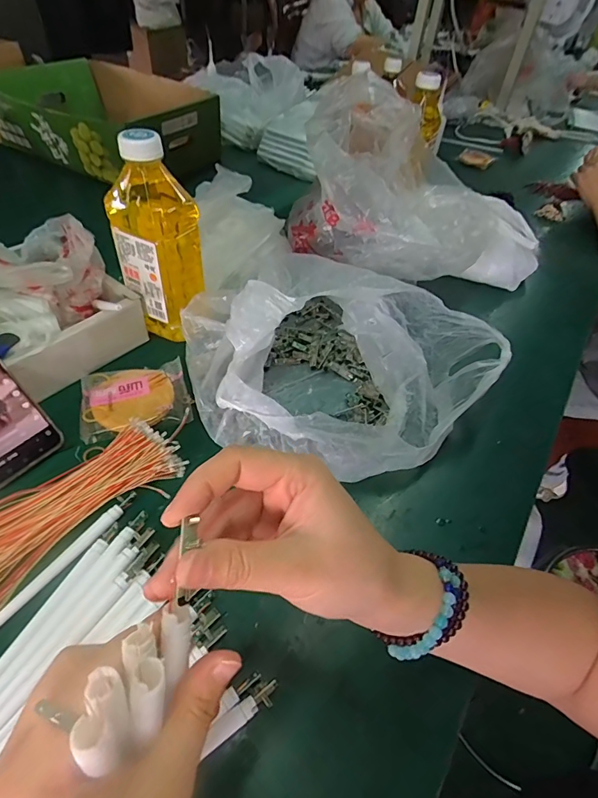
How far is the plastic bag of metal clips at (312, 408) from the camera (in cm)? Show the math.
Opposite edges: (182, 314), (478, 400)
Actual span ≈ 33.7 cm
Apparent span = √((478 - 182)² + (400 - 314)²) = 308 px
Focal length ≈ 430 px
Distance = focal length · actual span / apparent span = 430 · 33.7 / 308 = 47.0 cm
